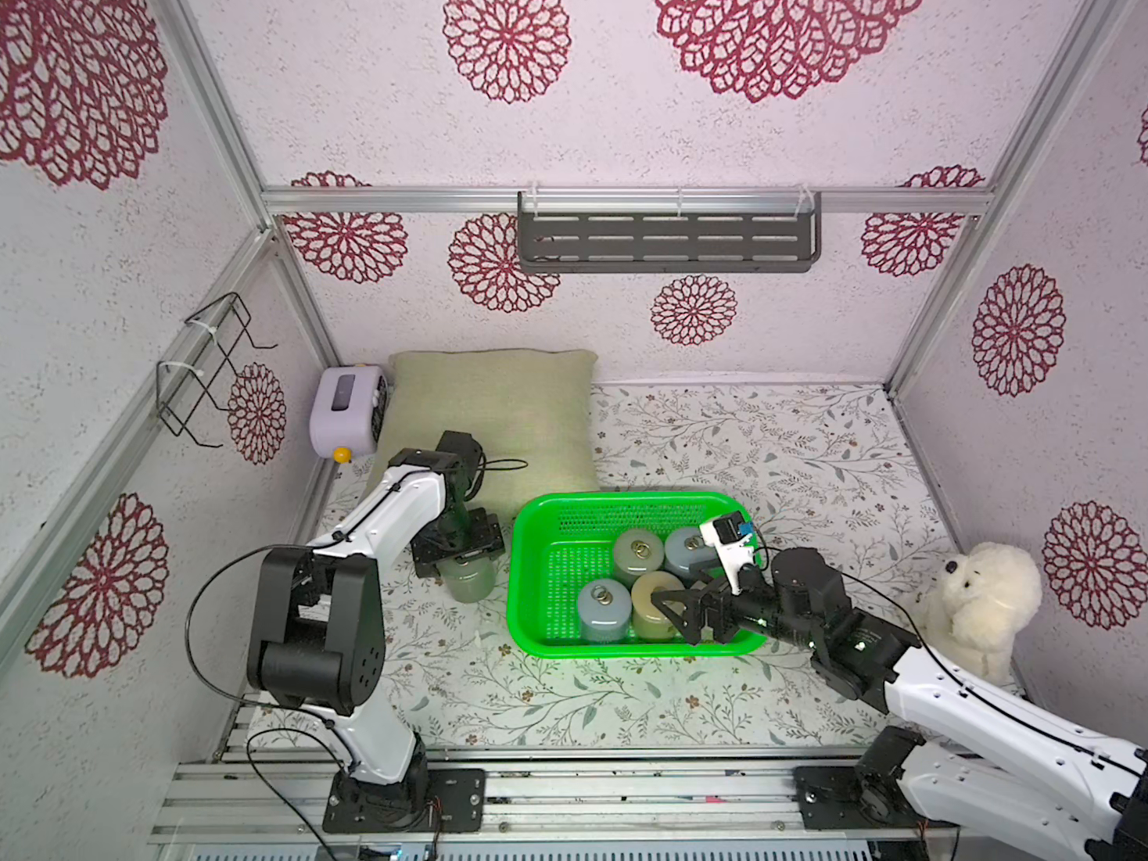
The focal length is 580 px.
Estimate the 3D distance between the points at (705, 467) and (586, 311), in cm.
38.2
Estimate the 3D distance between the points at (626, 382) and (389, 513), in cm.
78.8
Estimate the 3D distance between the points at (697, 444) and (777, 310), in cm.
31.2
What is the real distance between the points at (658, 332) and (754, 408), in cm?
25.3
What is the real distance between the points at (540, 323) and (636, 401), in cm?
25.4
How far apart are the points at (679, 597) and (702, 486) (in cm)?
41.8
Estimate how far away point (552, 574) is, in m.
0.968
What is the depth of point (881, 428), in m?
1.175
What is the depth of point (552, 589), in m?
0.950
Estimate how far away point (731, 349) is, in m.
1.231
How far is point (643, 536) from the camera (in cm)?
91.6
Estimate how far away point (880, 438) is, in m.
1.157
